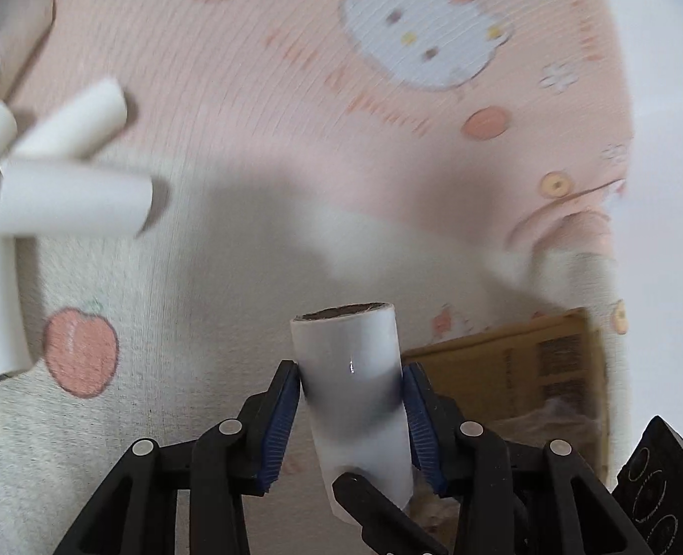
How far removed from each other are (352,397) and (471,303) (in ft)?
1.255

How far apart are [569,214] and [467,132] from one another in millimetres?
248

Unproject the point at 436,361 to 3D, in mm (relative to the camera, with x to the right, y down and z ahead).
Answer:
(87, 77, 266)

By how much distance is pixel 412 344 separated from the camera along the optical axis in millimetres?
320

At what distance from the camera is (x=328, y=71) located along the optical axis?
0.760 feet

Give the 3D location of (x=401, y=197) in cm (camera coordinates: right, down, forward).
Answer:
(7.3, -9.9, 36.5)

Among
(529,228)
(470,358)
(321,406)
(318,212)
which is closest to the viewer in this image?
(321,406)

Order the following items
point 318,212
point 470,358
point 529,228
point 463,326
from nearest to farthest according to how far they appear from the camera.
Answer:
point 470,358
point 318,212
point 463,326
point 529,228

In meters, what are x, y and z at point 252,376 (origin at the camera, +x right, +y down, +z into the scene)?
(-0.062, 0.068, 0.200)

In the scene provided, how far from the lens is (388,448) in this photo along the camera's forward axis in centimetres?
10.1

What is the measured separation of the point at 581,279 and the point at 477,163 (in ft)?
0.829

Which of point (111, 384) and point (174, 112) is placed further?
point (174, 112)

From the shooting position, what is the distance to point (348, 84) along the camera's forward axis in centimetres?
25.1

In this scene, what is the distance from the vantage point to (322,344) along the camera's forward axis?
10.0 centimetres

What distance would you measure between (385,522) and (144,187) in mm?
197

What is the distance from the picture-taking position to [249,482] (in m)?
0.060

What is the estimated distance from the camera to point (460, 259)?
0.435 m

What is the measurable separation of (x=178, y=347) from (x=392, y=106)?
0.964 ft

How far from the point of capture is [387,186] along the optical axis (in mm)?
350

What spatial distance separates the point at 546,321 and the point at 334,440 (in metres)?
0.187

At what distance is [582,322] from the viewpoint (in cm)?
16.9

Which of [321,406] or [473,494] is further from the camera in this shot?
[321,406]
